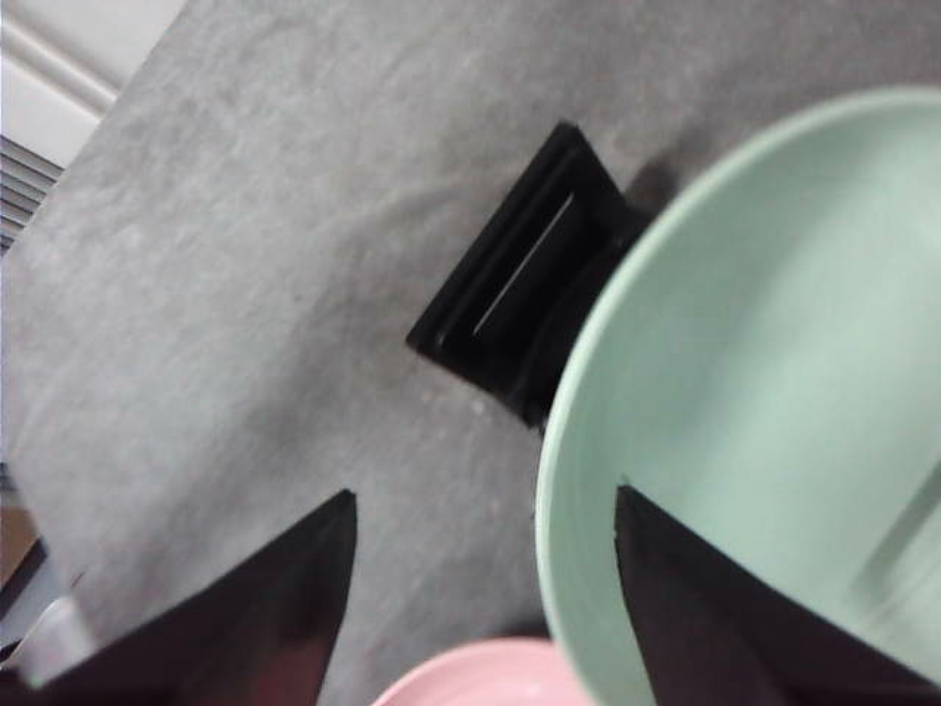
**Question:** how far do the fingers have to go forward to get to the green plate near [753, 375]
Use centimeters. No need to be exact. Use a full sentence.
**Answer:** The fingertips would come level with the green plate near [753, 375] after a forward move of 8cm.

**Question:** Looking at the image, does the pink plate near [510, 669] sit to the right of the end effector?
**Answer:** Yes.

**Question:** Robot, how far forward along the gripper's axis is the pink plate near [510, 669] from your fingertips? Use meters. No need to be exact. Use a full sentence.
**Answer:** The remaining forward travel before the fingers are even with the pink plate near [510, 669] is 0.11m.

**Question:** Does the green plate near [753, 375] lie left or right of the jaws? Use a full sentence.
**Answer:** In this image, the green plate near [753, 375] sits on the gripper's right.

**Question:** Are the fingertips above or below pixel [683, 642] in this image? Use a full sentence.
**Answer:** In the image, the fingertips are above pixel [683, 642].

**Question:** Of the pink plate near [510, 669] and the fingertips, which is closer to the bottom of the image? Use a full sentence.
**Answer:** The pink plate near [510, 669] is nearer the bottom of the image than the fingertips.

